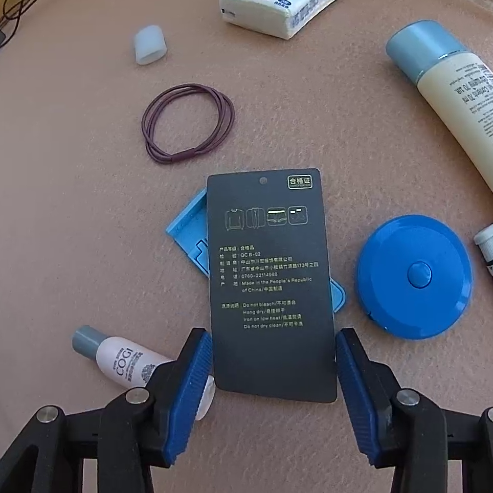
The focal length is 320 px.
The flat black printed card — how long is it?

It's about 9.6 cm long.

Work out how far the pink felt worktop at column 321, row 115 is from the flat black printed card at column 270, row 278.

I'd say 8.5 cm.

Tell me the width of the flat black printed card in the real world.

About 4.9 cm across.

